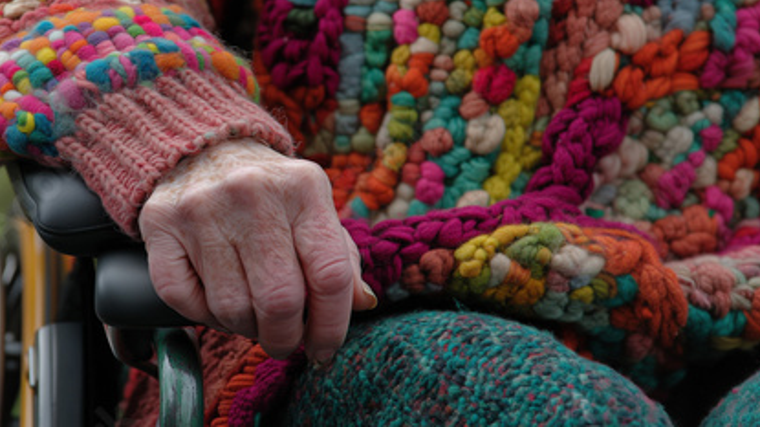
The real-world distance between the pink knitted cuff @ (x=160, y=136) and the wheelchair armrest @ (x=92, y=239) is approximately 2.2 inches.
